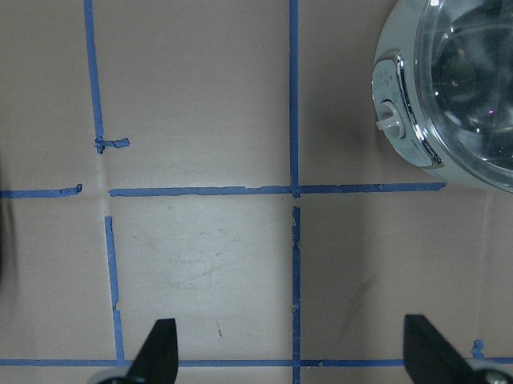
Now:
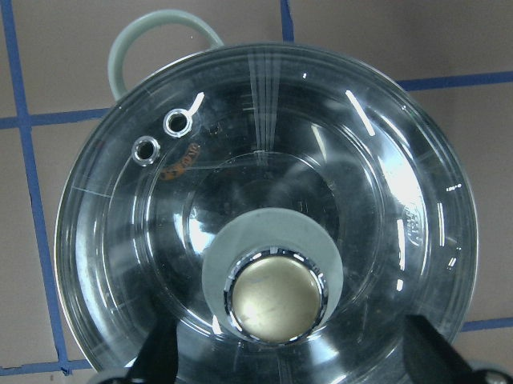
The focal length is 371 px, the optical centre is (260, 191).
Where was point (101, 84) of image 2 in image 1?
out of view
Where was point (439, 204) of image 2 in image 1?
out of view
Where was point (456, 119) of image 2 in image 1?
out of view
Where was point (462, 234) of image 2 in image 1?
out of view
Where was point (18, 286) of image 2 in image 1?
[268, 120]
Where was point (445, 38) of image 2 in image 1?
out of view
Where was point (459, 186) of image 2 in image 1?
out of view
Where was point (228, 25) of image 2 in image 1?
out of view
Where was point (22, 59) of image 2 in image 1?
out of view
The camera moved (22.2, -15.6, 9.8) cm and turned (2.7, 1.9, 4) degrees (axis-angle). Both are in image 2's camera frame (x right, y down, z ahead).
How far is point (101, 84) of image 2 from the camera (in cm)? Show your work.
Match in image 1: out of view, so can't triangulate
Depth ~ 33.2 cm
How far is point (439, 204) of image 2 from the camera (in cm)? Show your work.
Match in image 1: out of view, so can't triangulate
Depth ~ 22.0 cm
